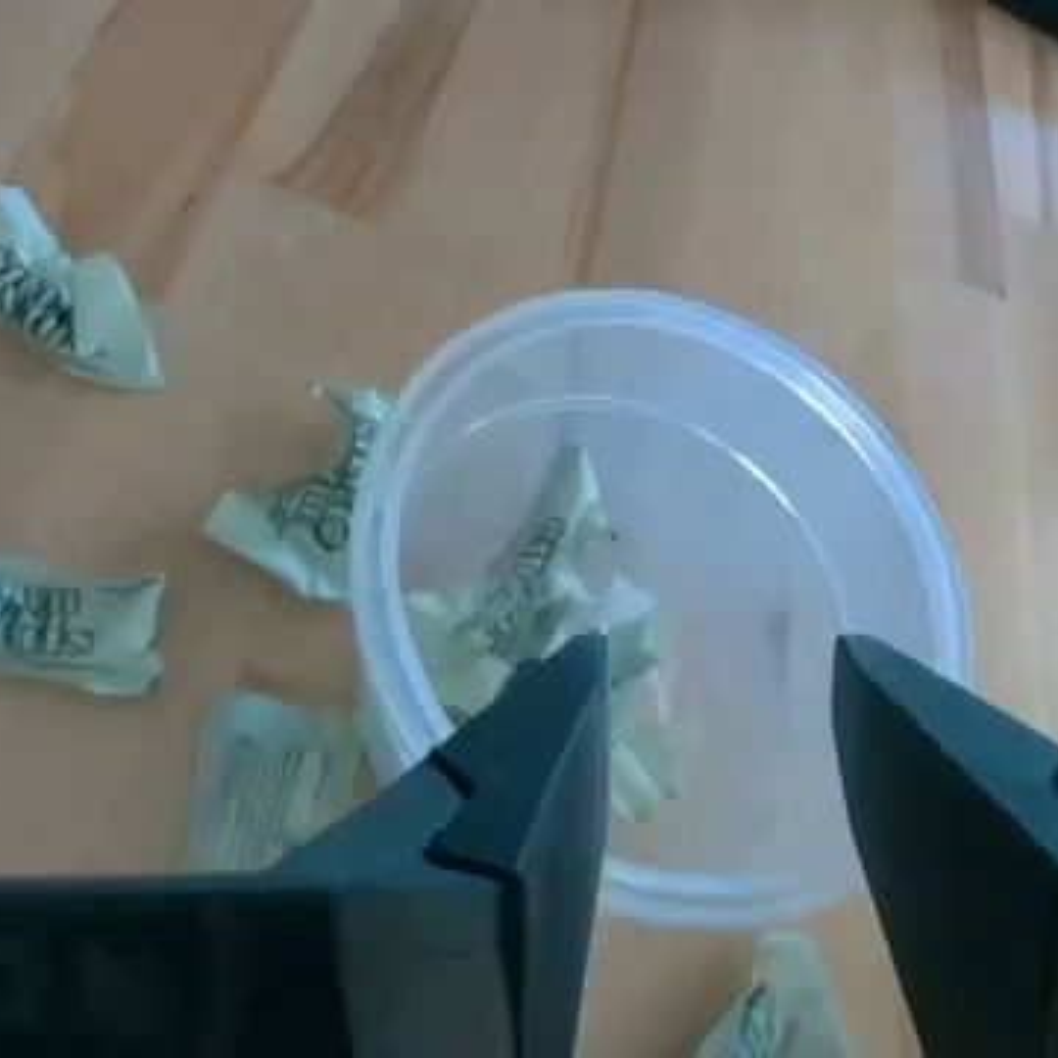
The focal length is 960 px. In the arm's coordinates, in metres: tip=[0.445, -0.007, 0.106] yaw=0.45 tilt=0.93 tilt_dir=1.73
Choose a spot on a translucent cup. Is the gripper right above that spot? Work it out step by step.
Translucent cup: at (771, 515)
Where the gripper would land: (506, 862)
Gap right in the picture ≈ 0.037 m
Gap up in the picture ≈ 0.063 m
Picture right, in the arm's axes = (cos(yaw), sin(yaw)) = (cos(0.45), sin(0.45)) = (0.900, 0.435)
Picture up, in the arm's axes = (-sin(yaw), cos(yaw)) = (-0.435, 0.900)
Move = gap right × picture right + gap up × picture up = 0.037 × (0.900, 0.435) + 0.063 × (-0.435, 0.900) = (0.006, 0.073) m
New position = tip + move = (0.445, -0.007) + (0.006, 0.073) = (0.451, 0.066) m
Length of the move = √(0.006² + 0.073²) = 0.073 m
Lined up (within 0.02 m)? 0.073 ≥ 0.02, so no
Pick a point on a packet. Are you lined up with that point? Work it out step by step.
Packet: at (60, 298)
Where the gripper would land: (506, 862)
Gap right in the picture ≈ -0.113 m
Gap up in the picture ≈ 0.107 m
Picture right, in the arm's axes = (cos(yaw), sin(yaw)) = (cos(0.45), sin(0.45)) = (0.900, 0.435)
Picture up, in the arm's axes = (-sin(yaw), cos(yaw)) = (-0.435, 0.900)
Move = gap right × picture right + gap up × picture up = -0.113 × (0.900, 0.435) + 0.107 × (-0.435, 0.900) = (-0.148, 0.047) m
New position = tip + move = (0.445, -0.007) + (-0.148, 0.047) = (0.297, 0.040) m
Length of the move = √((-0.148)² + 0.047²) = 0.155 m
Lined up (within 0.02 m)? 0.155 ≥ 0.02, so no
